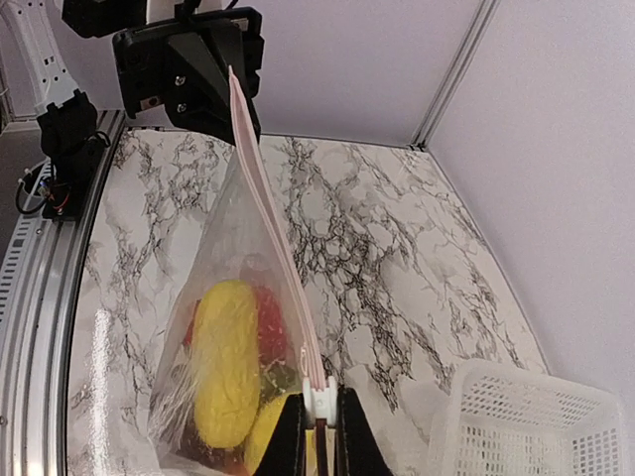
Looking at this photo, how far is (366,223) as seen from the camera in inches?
22.78

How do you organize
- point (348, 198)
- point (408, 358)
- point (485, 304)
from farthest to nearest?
point (348, 198), point (485, 304), point (408, 358)

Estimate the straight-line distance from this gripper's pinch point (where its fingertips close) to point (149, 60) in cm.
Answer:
19.7

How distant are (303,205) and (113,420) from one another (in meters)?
0.424

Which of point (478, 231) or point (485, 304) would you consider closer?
point (485, 304)

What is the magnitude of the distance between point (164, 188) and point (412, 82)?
0.595m

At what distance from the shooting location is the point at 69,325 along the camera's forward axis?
13.33 inches

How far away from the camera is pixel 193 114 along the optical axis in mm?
199

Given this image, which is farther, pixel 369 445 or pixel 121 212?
pixel 121 212

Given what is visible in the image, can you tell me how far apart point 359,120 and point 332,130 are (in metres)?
0.070

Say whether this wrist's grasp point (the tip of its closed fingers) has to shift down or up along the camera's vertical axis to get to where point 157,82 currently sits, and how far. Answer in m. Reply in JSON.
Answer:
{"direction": "up", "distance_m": 0.149}

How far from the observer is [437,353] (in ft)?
1.456

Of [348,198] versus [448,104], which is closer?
[348,198]

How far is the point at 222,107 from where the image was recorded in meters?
0.169

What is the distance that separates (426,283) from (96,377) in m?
0.484

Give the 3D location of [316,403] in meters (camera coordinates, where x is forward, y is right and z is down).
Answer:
(0.086, 0.002, 0.046)

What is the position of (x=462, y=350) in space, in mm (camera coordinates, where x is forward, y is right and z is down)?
(455, 229, 171)

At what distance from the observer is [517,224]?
22.86 inches

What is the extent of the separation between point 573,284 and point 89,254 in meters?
0.753

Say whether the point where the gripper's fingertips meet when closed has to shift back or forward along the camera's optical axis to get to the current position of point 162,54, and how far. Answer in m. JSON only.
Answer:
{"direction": "forward", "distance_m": 0.076}

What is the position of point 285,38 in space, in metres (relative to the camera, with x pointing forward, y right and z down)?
(0.595, -0.047, -0.387)

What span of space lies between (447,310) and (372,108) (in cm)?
50.1

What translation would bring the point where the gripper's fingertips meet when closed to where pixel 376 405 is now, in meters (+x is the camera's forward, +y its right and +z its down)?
(0.284, 0.081, 0.155)

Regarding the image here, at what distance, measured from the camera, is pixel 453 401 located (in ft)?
0.953

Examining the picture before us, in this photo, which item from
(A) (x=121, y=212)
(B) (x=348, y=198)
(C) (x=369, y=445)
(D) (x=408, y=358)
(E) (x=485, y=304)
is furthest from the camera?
(B) (x=348, y=198)

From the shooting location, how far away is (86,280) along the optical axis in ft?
1.255

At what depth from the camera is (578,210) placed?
45.0 cm
